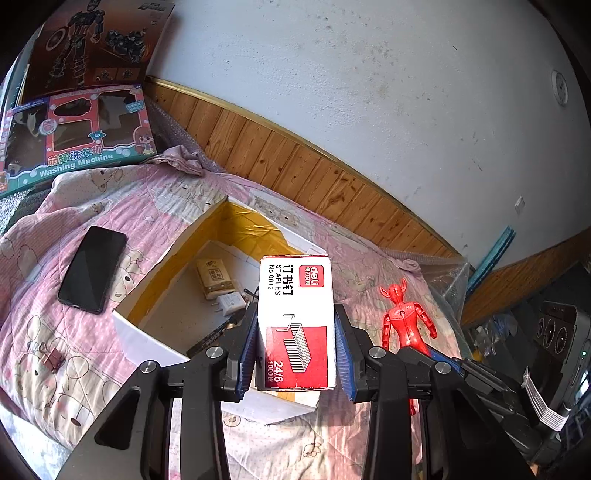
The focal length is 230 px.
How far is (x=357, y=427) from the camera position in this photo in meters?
0.302

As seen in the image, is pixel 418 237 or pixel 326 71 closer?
pixel 326 71

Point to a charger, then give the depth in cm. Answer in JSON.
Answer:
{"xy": [231, 303], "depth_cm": 36.1}

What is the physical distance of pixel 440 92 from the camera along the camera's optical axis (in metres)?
0.542

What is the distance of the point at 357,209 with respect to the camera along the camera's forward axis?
0.836 metres

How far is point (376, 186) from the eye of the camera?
78.4 centimetres

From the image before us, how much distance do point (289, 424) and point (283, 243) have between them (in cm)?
32.7

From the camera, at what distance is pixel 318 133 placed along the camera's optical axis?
0.668 m

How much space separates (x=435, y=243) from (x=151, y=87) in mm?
1354

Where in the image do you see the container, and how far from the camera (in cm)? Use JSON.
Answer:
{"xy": [207, 295], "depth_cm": 35.4}

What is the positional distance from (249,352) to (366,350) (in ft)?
0.154

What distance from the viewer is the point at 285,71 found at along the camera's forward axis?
0.539 m

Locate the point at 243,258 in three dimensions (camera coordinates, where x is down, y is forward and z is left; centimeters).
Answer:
(1.8, 47.7, 11.0)

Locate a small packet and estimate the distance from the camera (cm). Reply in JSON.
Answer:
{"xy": [215, 277], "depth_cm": 37.5}

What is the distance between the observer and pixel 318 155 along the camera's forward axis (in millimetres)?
710

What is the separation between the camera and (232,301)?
367 mm

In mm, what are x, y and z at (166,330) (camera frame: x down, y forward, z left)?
(118, 280, 190)

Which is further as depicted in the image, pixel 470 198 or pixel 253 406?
pixel 470 198

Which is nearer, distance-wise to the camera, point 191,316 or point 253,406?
point 253,406

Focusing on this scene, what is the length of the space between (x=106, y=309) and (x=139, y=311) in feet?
0.274

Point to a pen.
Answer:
(212,338)

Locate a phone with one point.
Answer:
(92, 269)
